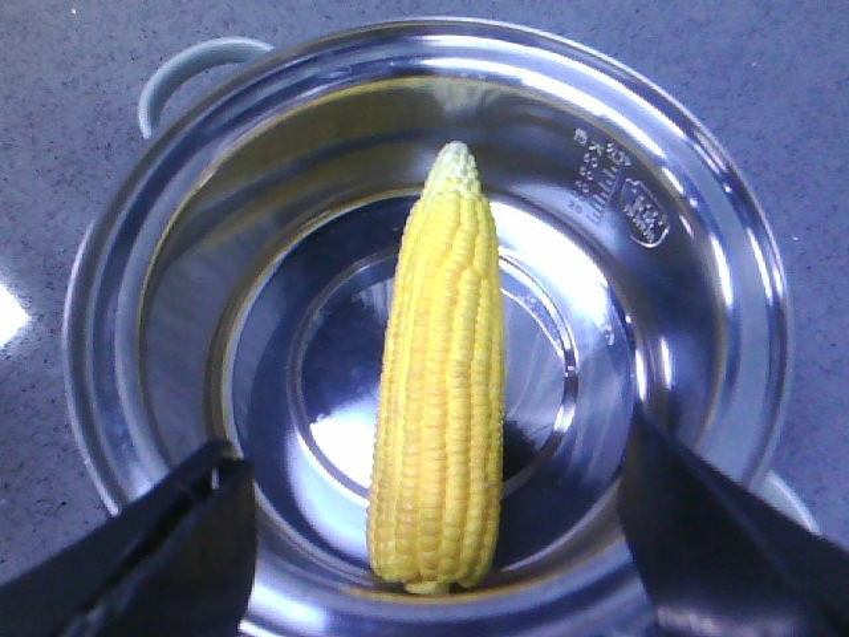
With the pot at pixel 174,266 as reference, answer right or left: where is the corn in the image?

right

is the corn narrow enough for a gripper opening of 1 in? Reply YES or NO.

NO

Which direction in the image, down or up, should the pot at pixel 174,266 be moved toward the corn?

down

